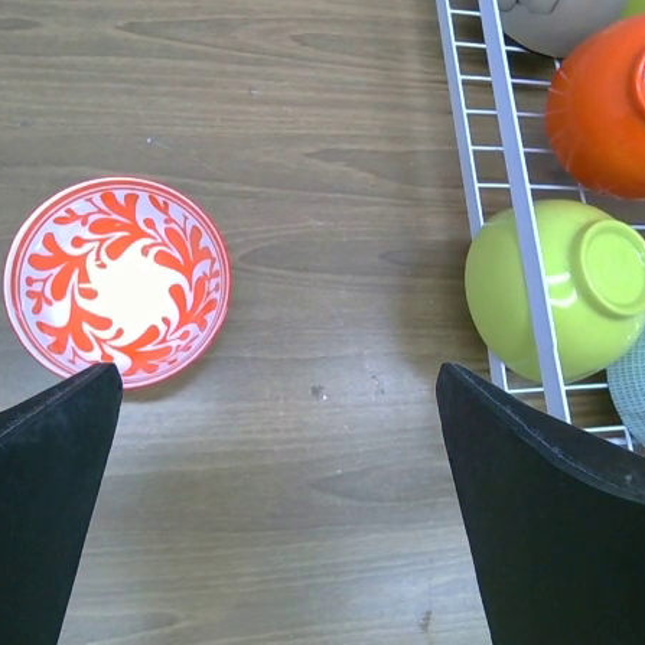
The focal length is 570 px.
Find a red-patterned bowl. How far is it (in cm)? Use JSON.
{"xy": [119, 277], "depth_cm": 33.6}
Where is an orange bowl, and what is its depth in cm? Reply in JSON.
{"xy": [638, 129], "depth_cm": 30.6}
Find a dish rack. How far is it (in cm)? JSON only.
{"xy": [510, 169], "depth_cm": 30.2}
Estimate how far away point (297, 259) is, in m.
0.376
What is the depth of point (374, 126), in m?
0.410
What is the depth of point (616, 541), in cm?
6.6
